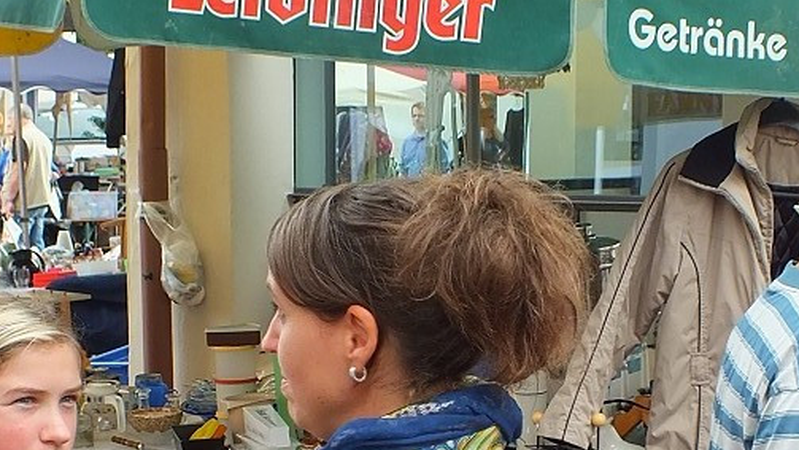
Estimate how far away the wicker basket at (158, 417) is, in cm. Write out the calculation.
Opposite edges: (127, 415), (182, 416)
Real span: about 19.1 cm
Span in the image = sqrt((182 - 127)^2 + (416 - 415)^2) = 55 px
Focal length: about 1580 px
Depth = focal length * real span / span in the image = 1580 * 19.1 / 55 = 548.7 cm
